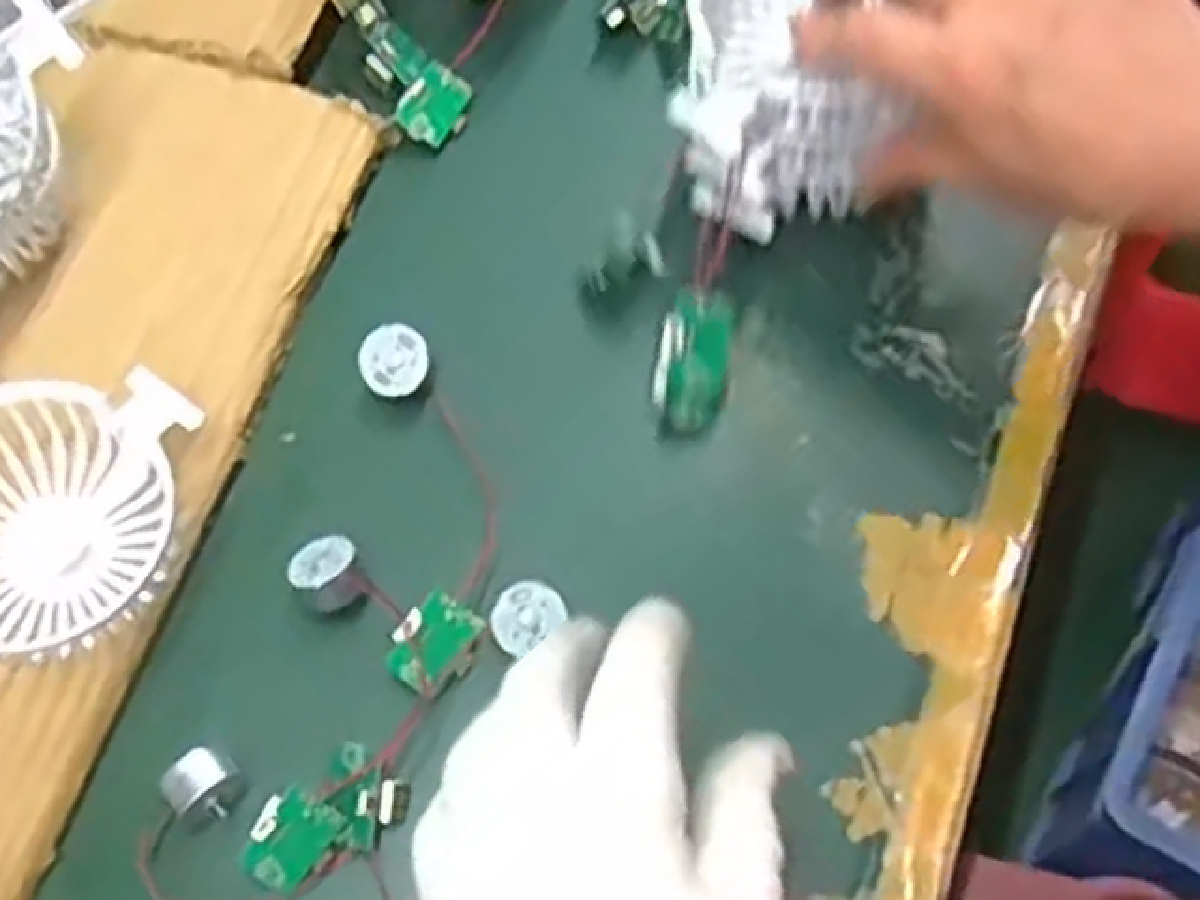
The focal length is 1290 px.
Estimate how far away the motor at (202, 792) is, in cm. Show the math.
Edges: (231, 758), (172, 817)
True span ≈ 2.5 cm
Apparent span = √((231 - 172)² + (817 - 758)²) = 83 px
Distance = focal length · true span / apparent span = 1290 · 2.5 / 83 = 38.9 cm
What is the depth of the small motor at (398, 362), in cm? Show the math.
Edges: (394, 323), (394, 401)
True span ≈ 2.7 cm
Apparent span = 401 - 323 = 78 px
Distance = focal length · true span / apparent span = 1290 · 2.7 / 78 = 44.7 cm
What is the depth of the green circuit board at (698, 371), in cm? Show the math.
Edges: (702, 288), (680, 438)
True span ≈ 4.9 cm
Apparent span = √((702 - 680)² + (438 - 288)²) = 152 px
Distance = focal length · true span / apparent span = 1290 · 4.9 / 152 = 41.6 cm
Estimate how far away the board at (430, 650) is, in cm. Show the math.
Edges: (464, 603), (403, 687)
True span ≈ 3.2 cm
Apparent span = √((464 - 403)² + (687 - 603)²) = 104 px
Distance = focal length · true span / apparent span = 1290 · 3.2 / 104 = 39.7 cm
